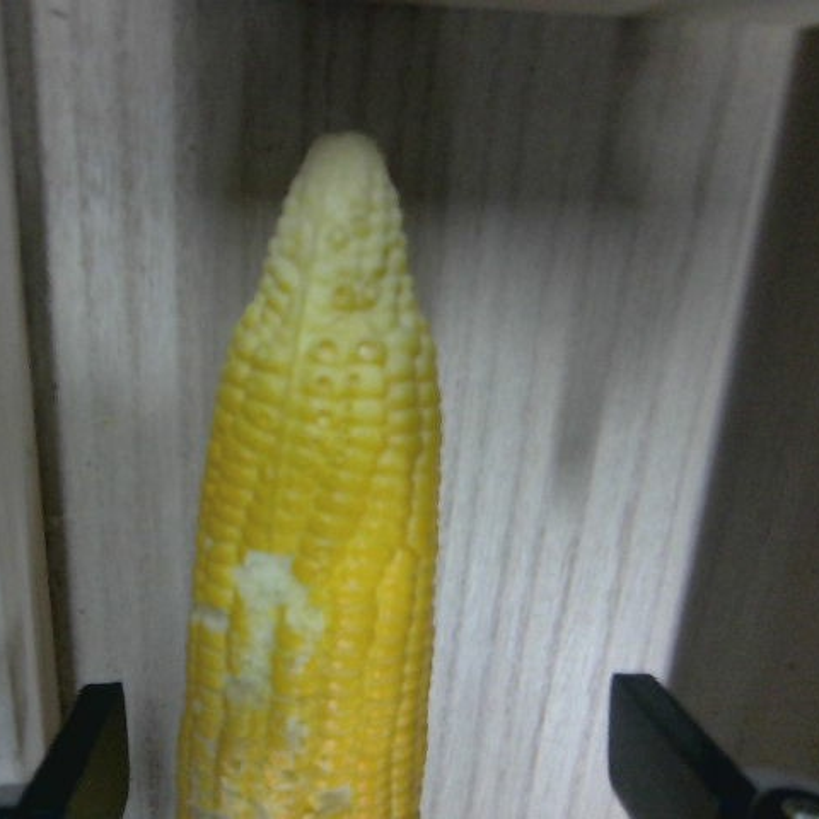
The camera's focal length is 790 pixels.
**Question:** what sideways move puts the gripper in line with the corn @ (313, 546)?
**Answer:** left by 1.0 centimeters

